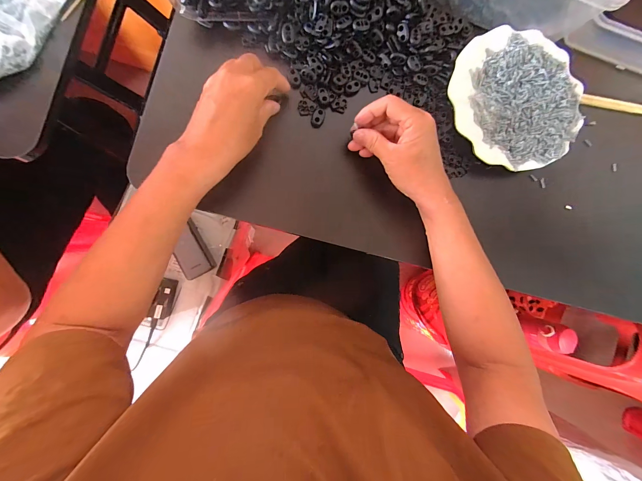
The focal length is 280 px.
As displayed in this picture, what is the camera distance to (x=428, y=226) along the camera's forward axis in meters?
0.323

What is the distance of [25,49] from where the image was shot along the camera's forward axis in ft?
0.987

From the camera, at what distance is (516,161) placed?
1.194ft

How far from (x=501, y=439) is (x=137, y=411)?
29.5cm

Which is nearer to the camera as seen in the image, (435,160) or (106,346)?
(106,346)

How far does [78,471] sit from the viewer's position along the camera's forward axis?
151mm

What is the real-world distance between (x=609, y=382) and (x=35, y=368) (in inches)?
54.75

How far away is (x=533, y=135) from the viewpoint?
36.9cm

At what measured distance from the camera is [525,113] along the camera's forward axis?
0.372 meters

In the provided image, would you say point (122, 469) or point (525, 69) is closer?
point (122, 469)

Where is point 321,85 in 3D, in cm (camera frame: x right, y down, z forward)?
(0.0, -19.1, 34.6)

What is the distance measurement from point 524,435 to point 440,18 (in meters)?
0.471

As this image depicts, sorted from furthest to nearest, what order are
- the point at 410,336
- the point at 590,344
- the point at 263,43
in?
the point at 590,344, the point at 410,336, the point at 263,43

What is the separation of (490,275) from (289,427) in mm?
256

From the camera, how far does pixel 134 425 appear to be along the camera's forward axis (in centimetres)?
17.9

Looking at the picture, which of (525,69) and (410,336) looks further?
(410,336)

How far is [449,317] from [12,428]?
37.8 cm

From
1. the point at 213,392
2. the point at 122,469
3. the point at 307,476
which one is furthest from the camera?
the point at 213,392

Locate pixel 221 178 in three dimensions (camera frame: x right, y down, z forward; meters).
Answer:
(-0.099, -0.061, 0.280)

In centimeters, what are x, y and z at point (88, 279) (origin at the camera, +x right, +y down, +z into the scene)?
(-20.6, 3.5, 25.1)

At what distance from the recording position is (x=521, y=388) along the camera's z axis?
295 mm

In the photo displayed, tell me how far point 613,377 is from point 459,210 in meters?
1.080

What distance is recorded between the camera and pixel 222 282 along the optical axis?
24.23 inches
